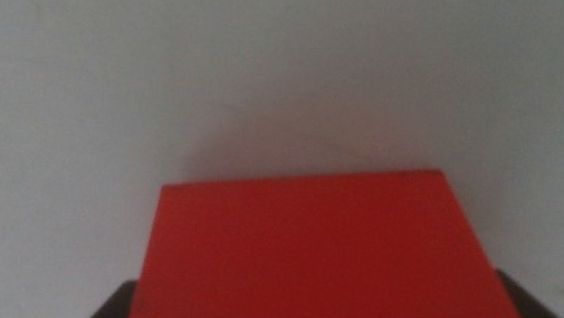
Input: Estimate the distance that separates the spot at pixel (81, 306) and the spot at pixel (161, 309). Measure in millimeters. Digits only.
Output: 47
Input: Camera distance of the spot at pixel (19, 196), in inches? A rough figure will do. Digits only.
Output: 5
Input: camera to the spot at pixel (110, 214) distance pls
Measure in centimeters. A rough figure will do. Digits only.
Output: 13
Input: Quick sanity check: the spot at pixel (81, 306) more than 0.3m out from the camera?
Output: Nope.
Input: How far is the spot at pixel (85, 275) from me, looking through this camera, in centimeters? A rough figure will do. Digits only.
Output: 13
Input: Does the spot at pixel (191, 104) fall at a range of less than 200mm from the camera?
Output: Yep.
